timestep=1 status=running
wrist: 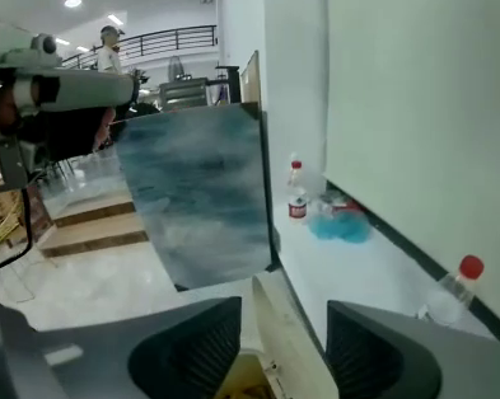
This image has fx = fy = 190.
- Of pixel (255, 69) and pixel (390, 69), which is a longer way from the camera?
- I think pixel (255, 69).
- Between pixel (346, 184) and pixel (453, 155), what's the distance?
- They're about 380 millimetres apart.
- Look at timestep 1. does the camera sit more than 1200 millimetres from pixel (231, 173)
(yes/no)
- No.
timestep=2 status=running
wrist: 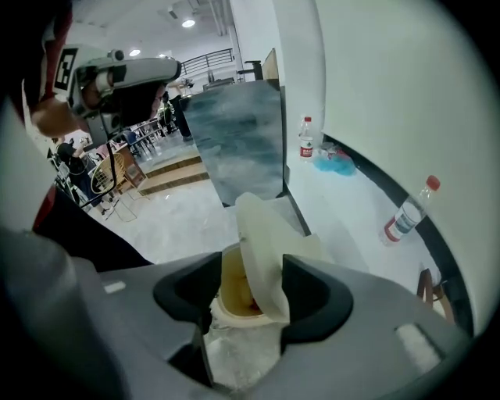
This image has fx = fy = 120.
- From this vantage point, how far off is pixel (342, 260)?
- The depth is 312 millimetres.
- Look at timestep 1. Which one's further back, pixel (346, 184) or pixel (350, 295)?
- Pixel (346, 184) is the more distant one.
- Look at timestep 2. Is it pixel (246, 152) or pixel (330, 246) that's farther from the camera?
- Farther: pixel (246, 152)
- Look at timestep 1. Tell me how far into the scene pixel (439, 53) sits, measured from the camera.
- Close to 186 millimetres.
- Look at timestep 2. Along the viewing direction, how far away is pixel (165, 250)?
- Roughly 703 millimetres from the viewpoint.
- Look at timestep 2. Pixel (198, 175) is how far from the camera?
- Roughly 1283 millimetres.
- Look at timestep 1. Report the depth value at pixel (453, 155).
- Maybe 216 millimetres.
